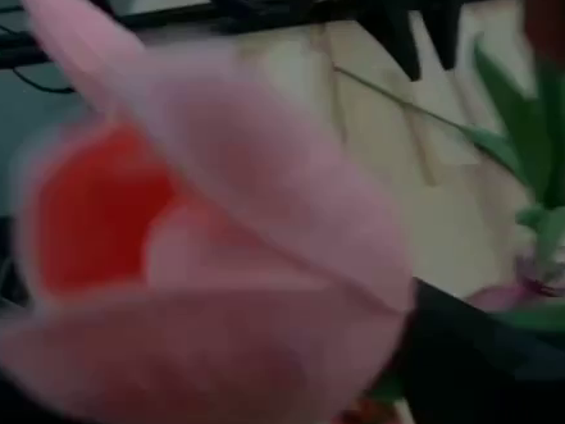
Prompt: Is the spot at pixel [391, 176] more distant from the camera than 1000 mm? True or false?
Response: false

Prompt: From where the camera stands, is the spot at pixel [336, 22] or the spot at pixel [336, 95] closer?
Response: the spot at pixel [336, 95]

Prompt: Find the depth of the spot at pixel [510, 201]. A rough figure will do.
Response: around 412 mm

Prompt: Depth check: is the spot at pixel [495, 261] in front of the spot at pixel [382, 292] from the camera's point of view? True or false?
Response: false

